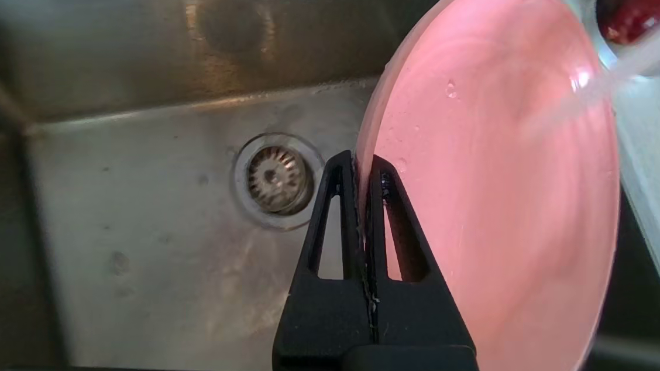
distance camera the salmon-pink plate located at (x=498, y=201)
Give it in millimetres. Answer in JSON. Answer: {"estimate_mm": 195}
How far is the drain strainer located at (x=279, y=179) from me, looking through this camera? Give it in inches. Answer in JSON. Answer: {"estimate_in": 17.7}
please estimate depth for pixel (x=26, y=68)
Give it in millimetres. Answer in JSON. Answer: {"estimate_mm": 274}
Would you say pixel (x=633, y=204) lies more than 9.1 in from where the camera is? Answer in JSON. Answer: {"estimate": true}
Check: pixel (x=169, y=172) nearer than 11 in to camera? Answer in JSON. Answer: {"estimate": false}
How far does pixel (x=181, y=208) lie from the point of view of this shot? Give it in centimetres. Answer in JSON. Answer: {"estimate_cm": 39.6}
